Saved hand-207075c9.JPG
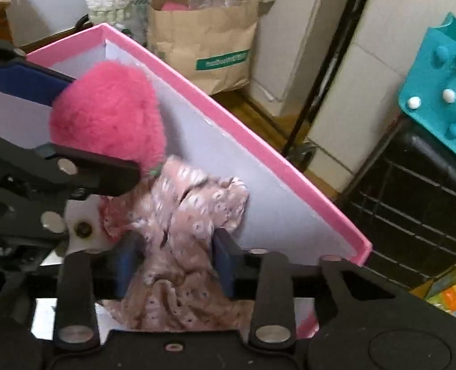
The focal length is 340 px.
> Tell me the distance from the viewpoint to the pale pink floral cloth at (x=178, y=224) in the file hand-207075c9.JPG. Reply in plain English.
The camera is 13.9 cm from the pale pink floral cloth at (x=178, y=224) in the file hand-207075c9.JPG.
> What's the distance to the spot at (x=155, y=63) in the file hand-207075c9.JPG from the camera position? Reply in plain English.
Its depth is about 17.4 cm.
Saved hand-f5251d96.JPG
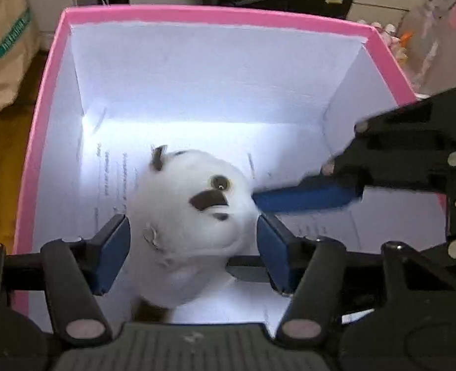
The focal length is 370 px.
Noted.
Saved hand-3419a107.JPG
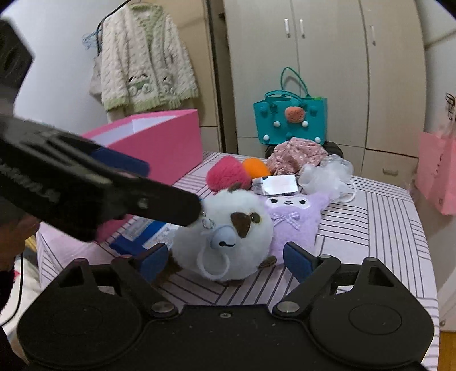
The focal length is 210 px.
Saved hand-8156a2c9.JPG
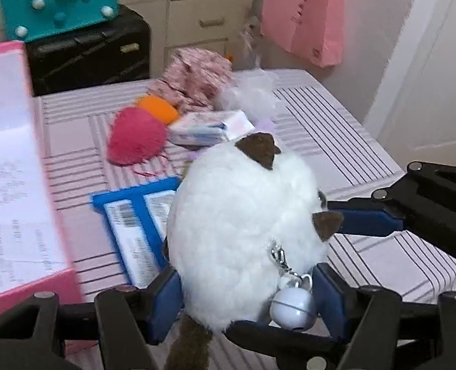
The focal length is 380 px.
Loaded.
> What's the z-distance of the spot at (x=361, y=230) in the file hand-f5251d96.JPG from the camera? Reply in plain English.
The spot at (x=361, y=230) in the file hand-f5251d96.JPG sits about 25.2 cm away.
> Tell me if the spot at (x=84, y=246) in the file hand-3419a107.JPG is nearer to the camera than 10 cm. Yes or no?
No.
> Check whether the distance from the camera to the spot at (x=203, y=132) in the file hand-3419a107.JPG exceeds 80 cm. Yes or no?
Yes.
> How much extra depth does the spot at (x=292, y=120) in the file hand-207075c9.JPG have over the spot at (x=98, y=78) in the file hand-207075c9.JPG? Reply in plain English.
Roughly 113.6 cm farther from the camera.
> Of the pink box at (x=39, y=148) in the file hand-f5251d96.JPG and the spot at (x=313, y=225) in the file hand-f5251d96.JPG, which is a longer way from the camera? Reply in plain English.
The spot at (x=313, y=225) in the file hand-f5251d96.JPG is the farther one.
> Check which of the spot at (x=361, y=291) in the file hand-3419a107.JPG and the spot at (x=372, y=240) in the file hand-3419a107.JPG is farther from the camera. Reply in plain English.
The spot at (x=372, y=240) in the file hand-3419a107.JPG lies farther out.
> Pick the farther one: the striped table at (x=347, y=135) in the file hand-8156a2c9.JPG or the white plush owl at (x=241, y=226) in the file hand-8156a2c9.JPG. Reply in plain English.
the striped table
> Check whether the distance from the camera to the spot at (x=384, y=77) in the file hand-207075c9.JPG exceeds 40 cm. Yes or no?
Yes.
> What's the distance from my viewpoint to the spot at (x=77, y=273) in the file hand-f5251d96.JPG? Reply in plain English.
I'd say 8.3 cm.
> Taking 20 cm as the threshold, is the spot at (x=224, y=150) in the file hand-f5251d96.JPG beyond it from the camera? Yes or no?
Yes.
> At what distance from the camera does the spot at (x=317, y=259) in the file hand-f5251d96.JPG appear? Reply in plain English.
Roughly 9.6 cm.
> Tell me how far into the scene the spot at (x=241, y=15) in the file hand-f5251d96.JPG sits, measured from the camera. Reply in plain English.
19.8 cm from the camera.
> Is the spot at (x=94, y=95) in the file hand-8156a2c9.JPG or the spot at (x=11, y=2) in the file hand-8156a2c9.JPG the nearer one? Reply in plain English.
The spot at (x=94, y=95) in the file hand-8156a2c9.JPG is nearer.
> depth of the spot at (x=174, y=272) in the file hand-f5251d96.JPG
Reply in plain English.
Looks like 16.9 cm.
